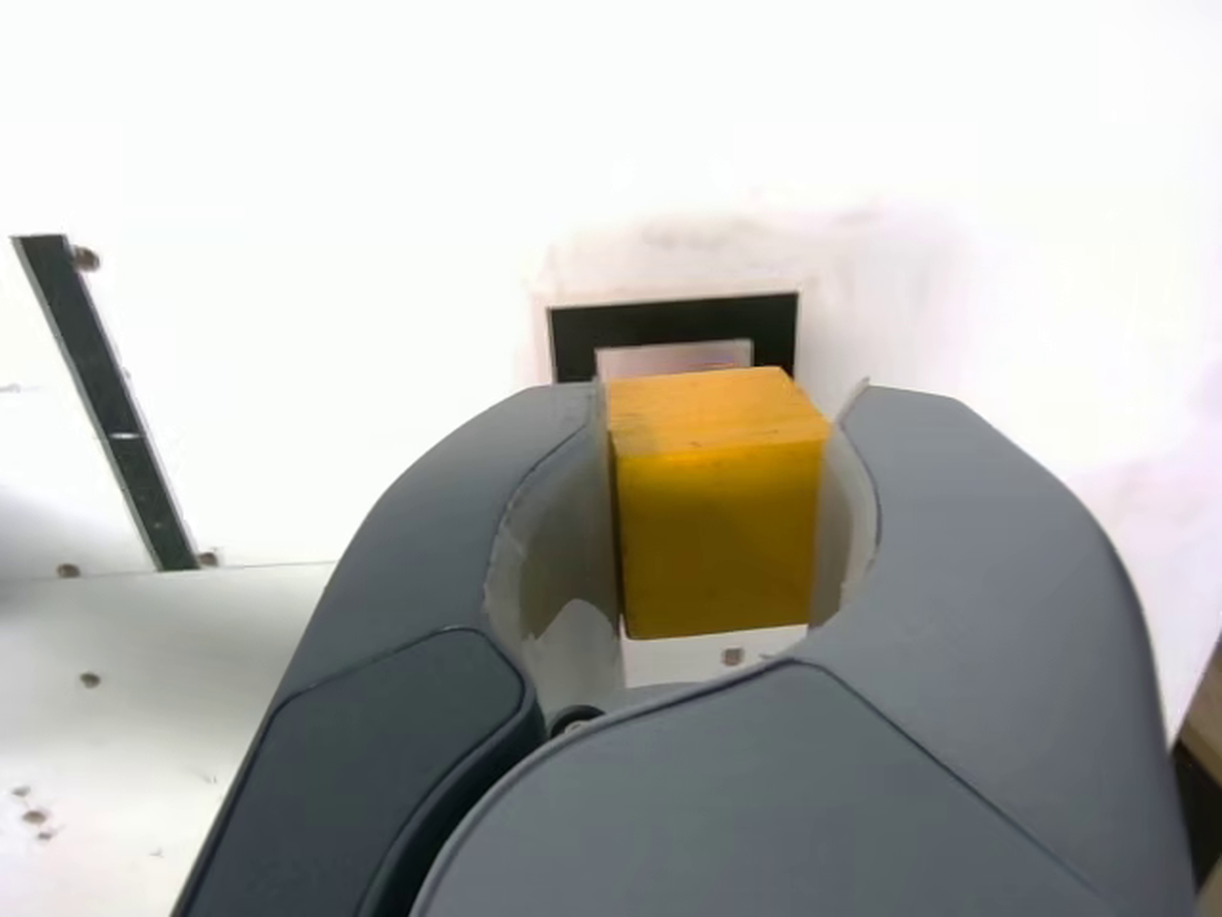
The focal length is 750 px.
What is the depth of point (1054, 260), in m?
0.28
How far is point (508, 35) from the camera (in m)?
0.24
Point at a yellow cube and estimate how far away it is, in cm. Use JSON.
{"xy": [739, 577], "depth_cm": 12.4}
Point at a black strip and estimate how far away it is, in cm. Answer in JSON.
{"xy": [52, 276], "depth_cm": 27.4}
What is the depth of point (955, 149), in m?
0.26
